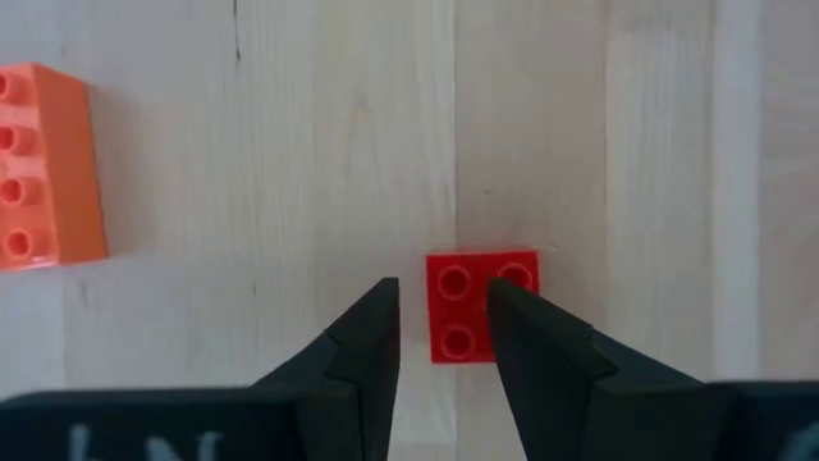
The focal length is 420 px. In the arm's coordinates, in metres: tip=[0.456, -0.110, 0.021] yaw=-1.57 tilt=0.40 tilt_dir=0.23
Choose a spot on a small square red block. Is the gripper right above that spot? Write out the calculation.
Small square red block: at (483, 305)
Going straight down, the gripper lands at: (446, 297)
Offset right in the image ≈ 0.010 m
Offset up in the image ≈ -0.003 m
Image right, in the arm's axes = (cos(yaw), sin(yaw)) = (cos(-1.57), sin(-1.57)) = (0.001, -1.000)
Image up, in the arm's axes = (-sin(yaw), cos(yaw)) = (1.000, 0.001)
Move = offset right × image right + offset up × image up = 0.010 × (0.001, -1.000) + (-0.003) × (1.000, 0.001) = (-0.003, -0.010) m
New position = tip + move = (0.456, -0.110) + (-0.003, -0.010) = (0.453, -0.120) m
Length of the move = √((-0.003)² + (-0.010)²) = 0.010 m
Lined up (within 0.02 m)? 0.010 < 0.02, so yes
